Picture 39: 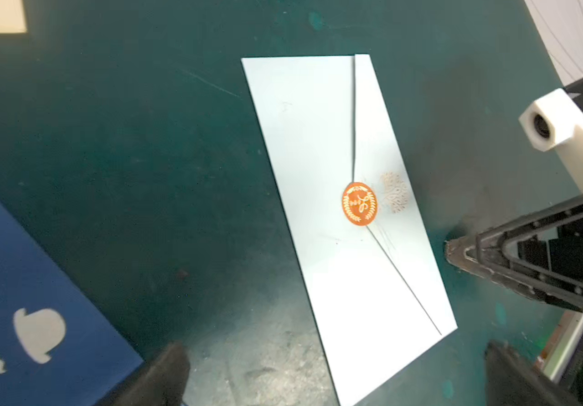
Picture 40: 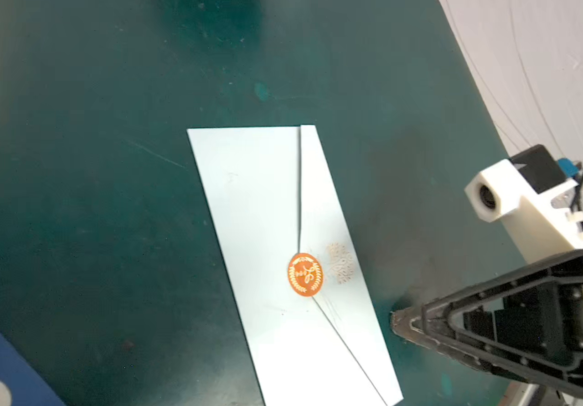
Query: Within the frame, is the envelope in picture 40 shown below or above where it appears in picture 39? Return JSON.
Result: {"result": "below"}
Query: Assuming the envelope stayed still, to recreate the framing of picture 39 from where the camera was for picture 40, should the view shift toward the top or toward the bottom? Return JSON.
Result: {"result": "toward the bottom"}
